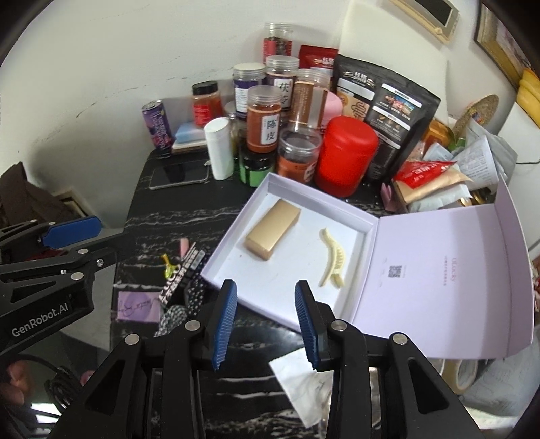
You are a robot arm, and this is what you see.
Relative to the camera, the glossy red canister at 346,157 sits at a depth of 13 inches.
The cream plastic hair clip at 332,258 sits 14 inches from the camera.
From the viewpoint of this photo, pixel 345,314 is 11 inches away.
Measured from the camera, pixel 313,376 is 10 inches away.
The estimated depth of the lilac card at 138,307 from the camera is 11 inches.
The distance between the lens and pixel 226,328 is 3 inches.
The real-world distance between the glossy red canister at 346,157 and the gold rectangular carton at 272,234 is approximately 7 inches.
